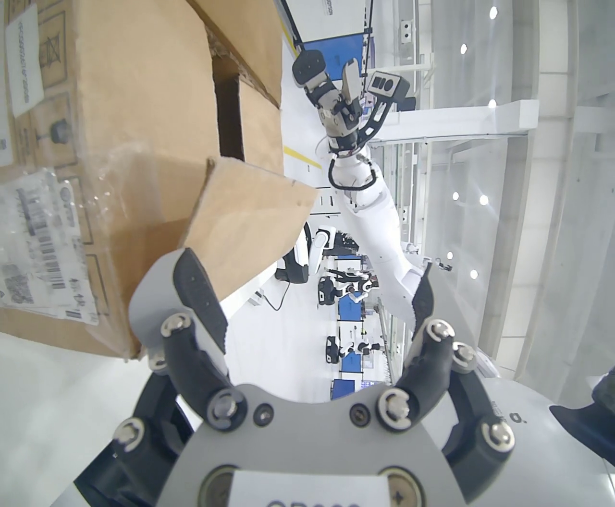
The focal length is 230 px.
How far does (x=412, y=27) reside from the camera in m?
4.58

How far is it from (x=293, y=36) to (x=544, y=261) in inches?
241.03

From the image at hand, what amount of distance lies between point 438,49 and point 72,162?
23.366 ft

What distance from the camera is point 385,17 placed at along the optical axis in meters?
4.47

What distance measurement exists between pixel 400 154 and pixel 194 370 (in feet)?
24.35

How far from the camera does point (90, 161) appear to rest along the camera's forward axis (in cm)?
9.8

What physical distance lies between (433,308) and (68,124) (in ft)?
0.58

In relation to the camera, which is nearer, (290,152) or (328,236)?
(328,236)

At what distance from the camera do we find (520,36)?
12.106ft

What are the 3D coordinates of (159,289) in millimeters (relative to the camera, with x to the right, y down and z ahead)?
(-59, 14, 86)

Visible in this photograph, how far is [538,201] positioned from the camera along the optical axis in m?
4.26

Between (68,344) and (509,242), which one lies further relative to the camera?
(509,242)

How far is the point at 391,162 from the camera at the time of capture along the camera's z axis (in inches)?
260.36

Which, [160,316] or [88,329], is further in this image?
[88,329]

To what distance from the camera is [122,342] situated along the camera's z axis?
117 mm

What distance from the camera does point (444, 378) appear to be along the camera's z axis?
6.9cm

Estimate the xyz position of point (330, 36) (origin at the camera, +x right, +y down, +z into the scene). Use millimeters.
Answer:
(209, -2917, 2939)
